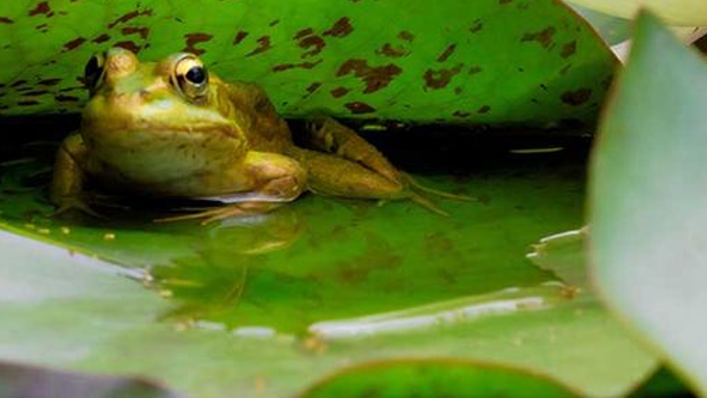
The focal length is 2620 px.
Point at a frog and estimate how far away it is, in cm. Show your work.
Position in the image: (208, 145)
Opposite edges: (72, 134), (450, 194)
Size in the image = √((450 - 72)² + (194 - 134)²) = 383 px
Actual size ≈ 4.4 cm
Distance = focal length · actual size / size in the image = 2620 · 4.4 / 383 = 30.1 cm
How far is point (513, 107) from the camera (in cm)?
30.9
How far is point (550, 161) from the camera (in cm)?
31.0
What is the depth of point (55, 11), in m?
0.297
